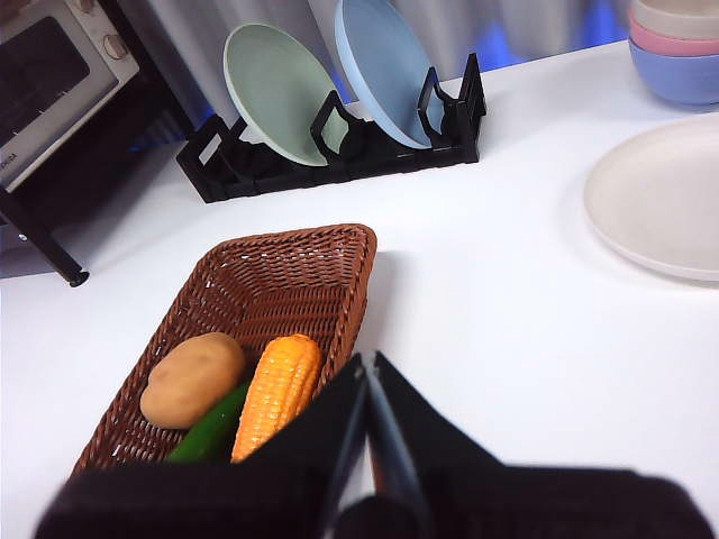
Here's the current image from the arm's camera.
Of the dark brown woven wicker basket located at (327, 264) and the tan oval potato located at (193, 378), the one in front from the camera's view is the tan oval potato.
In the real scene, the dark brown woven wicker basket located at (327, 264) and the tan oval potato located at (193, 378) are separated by 16.5 cm, point to point.
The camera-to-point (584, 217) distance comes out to 48.1 cm.
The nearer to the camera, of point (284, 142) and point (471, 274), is point (471, 274).
